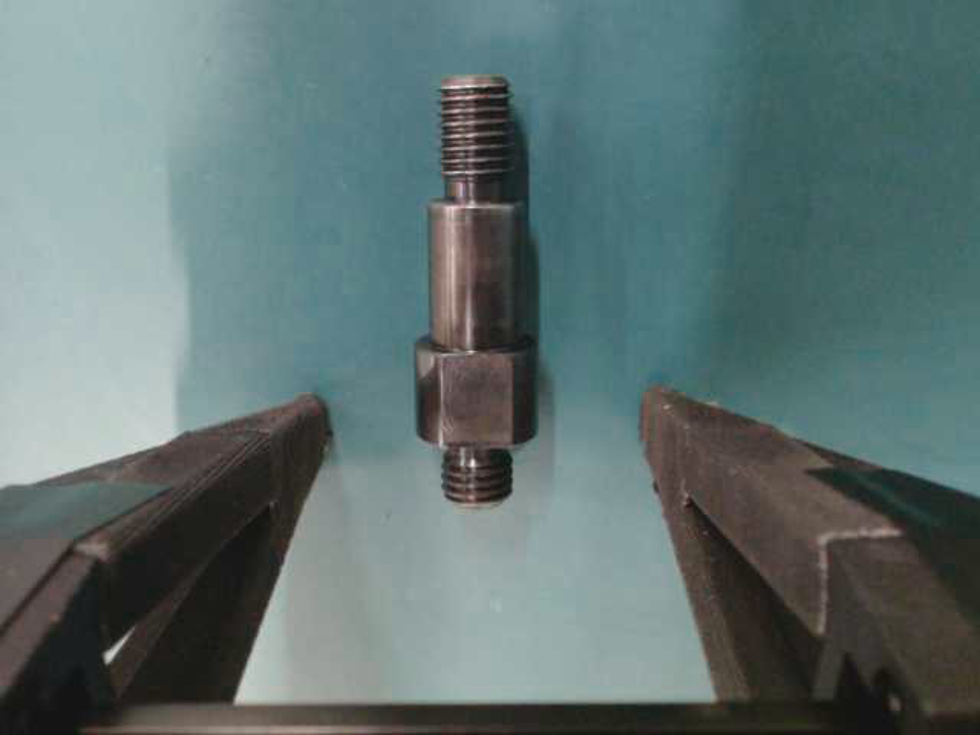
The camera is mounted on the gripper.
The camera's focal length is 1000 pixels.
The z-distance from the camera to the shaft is 150 millimetres.
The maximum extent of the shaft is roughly 66 millimetres.
